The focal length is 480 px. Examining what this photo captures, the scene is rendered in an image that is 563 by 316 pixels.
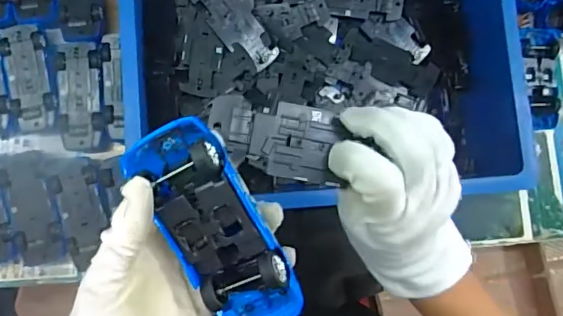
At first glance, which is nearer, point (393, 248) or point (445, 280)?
point (393, 248)

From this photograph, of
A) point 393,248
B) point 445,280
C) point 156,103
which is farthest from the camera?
point 156,103

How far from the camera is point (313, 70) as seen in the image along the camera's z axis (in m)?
0.623

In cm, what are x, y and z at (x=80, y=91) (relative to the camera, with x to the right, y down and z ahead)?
(-24.0, -7.9, 55.2)

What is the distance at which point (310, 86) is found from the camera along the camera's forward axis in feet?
2.047

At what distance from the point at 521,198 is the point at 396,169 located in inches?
18.42

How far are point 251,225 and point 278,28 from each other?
0.378 meters

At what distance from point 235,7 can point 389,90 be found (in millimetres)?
231

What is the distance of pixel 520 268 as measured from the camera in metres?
0.908

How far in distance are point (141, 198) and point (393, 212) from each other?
0.475 feet

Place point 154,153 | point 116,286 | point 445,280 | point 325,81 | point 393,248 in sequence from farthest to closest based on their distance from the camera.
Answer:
point 325,81
point 445,280
point 393,248
point 154,153
point 116,286

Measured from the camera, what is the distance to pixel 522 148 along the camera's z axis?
0.562 meters

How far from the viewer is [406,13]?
2.075 feet

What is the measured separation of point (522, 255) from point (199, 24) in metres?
0.715

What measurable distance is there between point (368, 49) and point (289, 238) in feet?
0.870

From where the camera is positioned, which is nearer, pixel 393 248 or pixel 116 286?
pixel 116 286

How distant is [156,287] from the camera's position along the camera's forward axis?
0.903 feet

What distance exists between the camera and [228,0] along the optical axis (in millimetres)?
547

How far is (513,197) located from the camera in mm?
674

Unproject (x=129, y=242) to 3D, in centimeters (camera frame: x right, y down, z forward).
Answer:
(-7.8, 4.3, 24.4)

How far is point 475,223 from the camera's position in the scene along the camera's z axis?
67.7 cm

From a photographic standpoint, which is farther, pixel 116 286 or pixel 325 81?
pixel 325 81

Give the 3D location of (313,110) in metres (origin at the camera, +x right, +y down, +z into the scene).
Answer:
(0.020, -0.031, 0.312)
